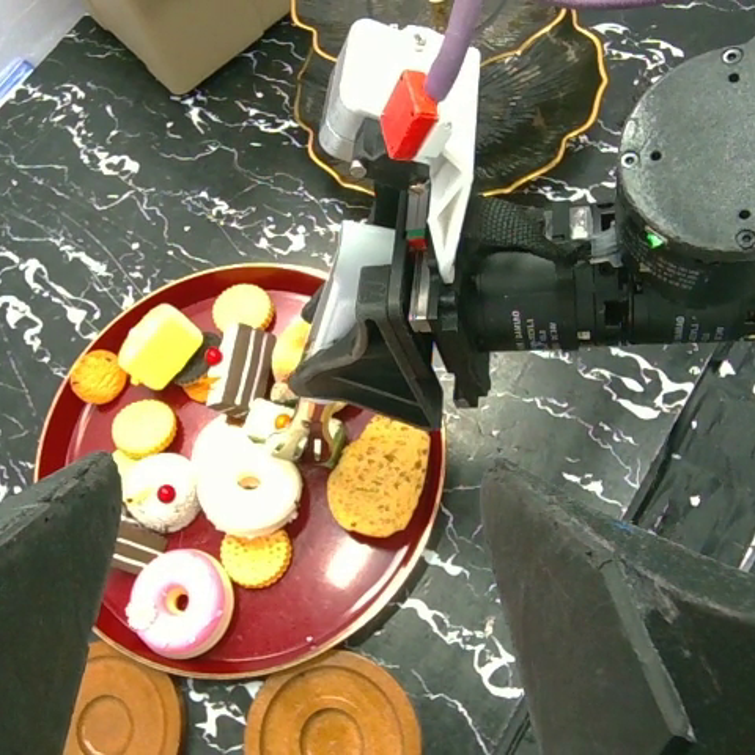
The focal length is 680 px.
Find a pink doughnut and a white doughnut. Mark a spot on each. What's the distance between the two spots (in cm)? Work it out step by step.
Pink doughnut: at (180, 609), depth ≈ 45.5 cm
White doughnut: at (161, 504), depth ≈ 46.0 cm
Difference across the image ≈ 7.1 cm
Depth difference = 46.0 − 45.5 = 0.5 cm
Straight-line distance = √(difference across the image² + depth difference²) = √(7.1² + 0.5²) = 7.1 cm
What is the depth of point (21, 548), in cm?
9.8
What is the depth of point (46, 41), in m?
0.727
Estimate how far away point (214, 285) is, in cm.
54.8
